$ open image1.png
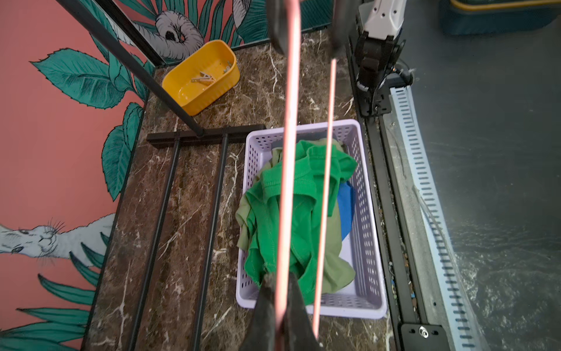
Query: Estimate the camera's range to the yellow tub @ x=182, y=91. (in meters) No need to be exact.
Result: 0.69
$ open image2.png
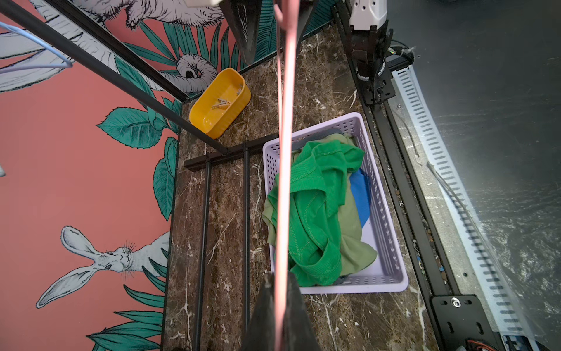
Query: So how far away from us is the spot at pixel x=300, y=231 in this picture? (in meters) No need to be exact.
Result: 0.37
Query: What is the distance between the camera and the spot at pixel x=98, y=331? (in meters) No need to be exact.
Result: 0.51
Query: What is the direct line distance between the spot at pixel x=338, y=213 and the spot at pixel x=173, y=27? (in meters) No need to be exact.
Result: 0.79
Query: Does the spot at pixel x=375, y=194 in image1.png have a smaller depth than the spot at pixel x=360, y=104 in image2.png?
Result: yes
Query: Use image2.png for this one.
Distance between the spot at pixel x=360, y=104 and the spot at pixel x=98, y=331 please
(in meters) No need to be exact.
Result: 0.89
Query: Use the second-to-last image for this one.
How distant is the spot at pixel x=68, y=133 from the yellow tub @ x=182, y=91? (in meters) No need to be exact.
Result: 0.32
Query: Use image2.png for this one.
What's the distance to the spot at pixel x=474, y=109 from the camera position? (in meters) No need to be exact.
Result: 0.42
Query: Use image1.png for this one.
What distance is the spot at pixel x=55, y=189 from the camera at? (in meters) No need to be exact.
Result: 0.49
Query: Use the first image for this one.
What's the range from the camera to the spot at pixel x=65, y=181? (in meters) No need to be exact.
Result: 0.51
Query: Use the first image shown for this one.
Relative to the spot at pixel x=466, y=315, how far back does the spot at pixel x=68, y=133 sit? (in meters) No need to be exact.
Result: 0.19
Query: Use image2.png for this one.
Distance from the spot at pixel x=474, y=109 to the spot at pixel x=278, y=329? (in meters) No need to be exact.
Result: 0.58
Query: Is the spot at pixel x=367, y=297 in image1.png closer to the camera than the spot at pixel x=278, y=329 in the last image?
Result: no
